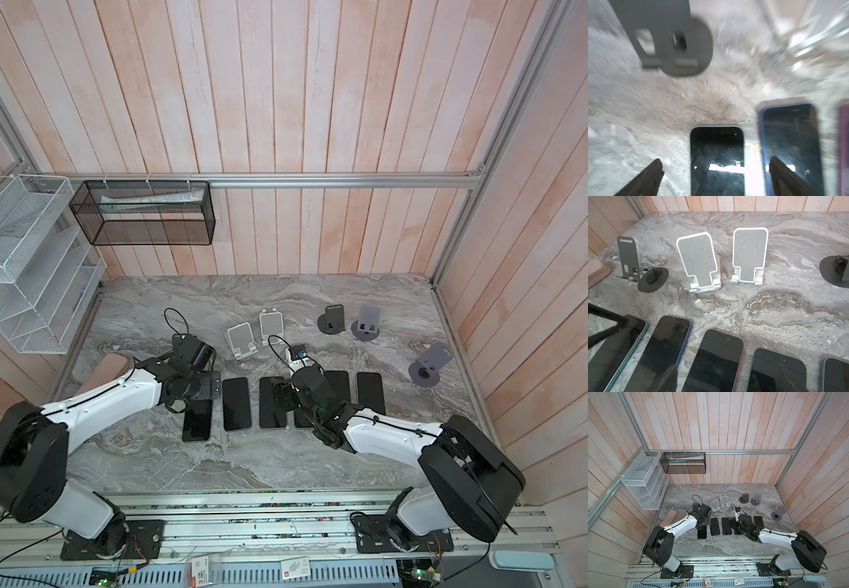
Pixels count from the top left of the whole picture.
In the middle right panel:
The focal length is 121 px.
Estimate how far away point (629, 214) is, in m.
0.578
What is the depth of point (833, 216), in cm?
33.7
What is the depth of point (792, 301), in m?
0.227
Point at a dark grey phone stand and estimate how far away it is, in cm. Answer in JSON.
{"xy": [628, 256], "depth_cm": 25.5}
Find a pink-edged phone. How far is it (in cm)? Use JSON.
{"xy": [716, 365], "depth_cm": 18.6}
